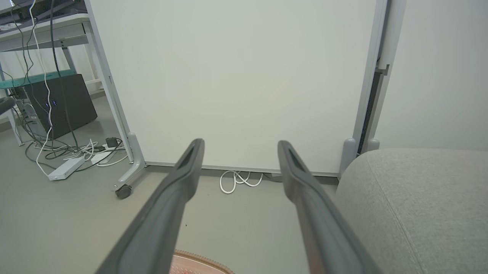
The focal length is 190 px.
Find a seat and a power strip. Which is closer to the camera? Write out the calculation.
Seat: pixel (415, 205), depth ≈ 27.2 cm
Power strip: pixel (67, 167), depth ≈ 106.1 cm
Comparison: 27.2 < 106.1
Closer to the camera: seat
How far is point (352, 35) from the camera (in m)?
0.552
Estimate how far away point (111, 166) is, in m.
1.094
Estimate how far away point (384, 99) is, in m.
0.613
